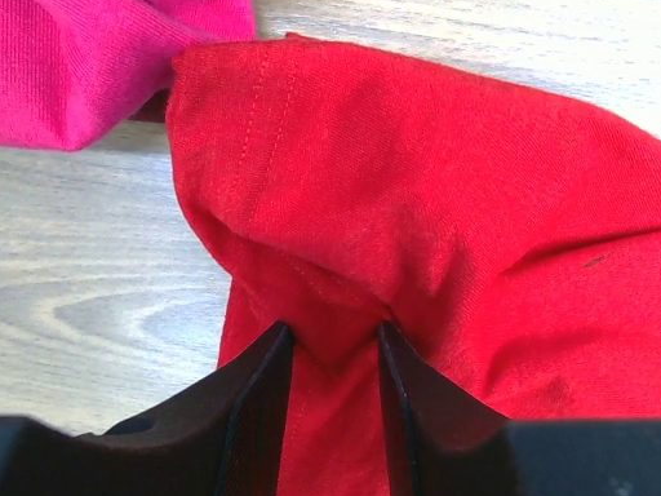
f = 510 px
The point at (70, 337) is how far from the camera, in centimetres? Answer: The depth is 16.3 cm.
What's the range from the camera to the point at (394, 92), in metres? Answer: Estimated at 0.129 m.
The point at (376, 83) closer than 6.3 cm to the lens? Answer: No
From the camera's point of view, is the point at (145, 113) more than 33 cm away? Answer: No
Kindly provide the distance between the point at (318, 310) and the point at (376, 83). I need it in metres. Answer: Somewhere around 0.063 m.
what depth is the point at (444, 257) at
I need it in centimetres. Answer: Maybe 13.5 cm.
